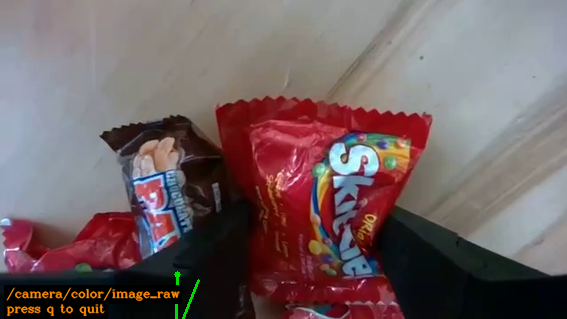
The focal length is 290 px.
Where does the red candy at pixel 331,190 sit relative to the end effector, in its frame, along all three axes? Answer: right: 0.3 centimeters; up: 1.9 centimeters; back: 2.1 centimeters
